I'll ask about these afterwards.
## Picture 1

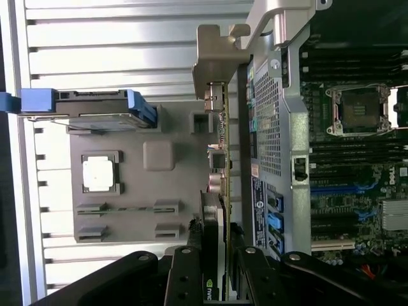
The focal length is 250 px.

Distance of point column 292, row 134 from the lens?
21.7 cm
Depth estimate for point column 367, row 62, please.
36.5 cm
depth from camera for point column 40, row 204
38.0 cm
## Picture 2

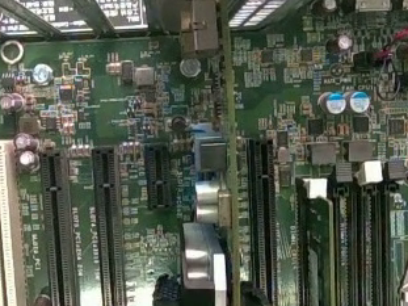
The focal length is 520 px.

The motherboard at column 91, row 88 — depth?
20.3 cm
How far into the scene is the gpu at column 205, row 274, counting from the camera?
13.1 cm
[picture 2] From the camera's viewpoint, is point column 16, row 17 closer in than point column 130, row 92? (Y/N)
Y
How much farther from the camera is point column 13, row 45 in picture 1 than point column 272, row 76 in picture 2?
16.1 cm
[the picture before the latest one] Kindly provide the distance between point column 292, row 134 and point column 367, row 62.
25.2 cm
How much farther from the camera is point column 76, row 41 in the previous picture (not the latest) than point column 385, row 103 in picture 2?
16.1 cm
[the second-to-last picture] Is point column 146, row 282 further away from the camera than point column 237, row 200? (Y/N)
N
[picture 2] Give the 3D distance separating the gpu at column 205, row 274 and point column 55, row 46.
11.6 cm
